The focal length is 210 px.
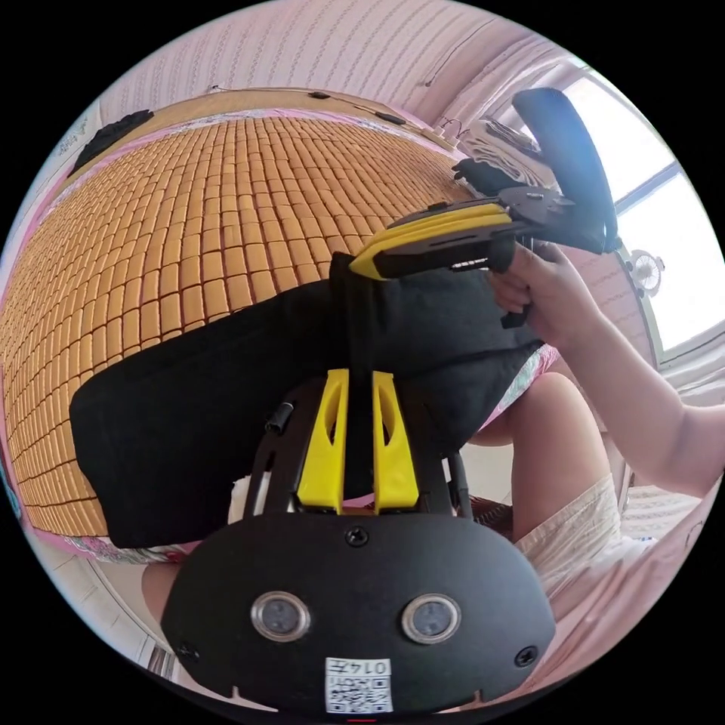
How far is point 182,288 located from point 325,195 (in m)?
0.270

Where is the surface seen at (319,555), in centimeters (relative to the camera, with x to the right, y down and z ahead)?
(-1.1, 4.7, 4.0)

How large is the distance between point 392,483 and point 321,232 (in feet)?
1.009

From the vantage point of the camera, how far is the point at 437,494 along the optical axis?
2.37 inches

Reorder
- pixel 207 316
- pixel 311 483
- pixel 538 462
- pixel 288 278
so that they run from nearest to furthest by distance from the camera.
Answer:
pixel 311 483 < pixel 207 316 < pixel 288 278 < pixel 538 462

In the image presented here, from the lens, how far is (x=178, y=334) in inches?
6.45

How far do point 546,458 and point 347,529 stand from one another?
0.431 m

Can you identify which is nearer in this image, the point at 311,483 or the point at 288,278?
the point at 311,483

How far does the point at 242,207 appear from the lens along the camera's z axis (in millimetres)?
227

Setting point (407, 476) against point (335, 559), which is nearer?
point (335, 559)

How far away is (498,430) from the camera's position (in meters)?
0.471

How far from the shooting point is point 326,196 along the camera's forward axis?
0.286 meters

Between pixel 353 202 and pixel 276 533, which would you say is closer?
pixel 276 533

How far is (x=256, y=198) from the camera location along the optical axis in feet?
0.784

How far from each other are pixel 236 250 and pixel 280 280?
0.252 feet

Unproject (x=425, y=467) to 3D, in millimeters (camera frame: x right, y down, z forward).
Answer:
(22, 35, 69)

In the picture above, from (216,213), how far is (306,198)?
0.478 feet

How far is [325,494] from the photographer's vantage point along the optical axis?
6.0 cm

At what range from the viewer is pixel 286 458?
7.0cm

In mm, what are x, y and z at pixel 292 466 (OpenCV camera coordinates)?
(-25, 34, 68)

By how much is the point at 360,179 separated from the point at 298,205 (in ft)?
0.612

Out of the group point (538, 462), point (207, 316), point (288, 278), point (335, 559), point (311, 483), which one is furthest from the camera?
point (538, 462)

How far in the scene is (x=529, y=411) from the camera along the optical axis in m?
0.371
